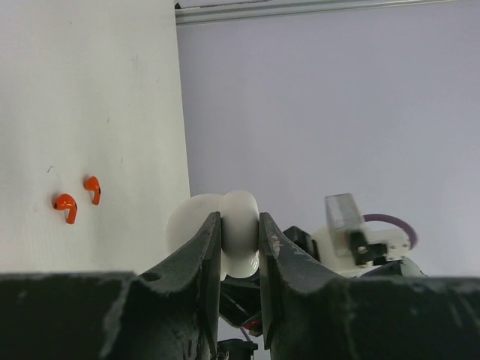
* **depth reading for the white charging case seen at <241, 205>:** 147 mm
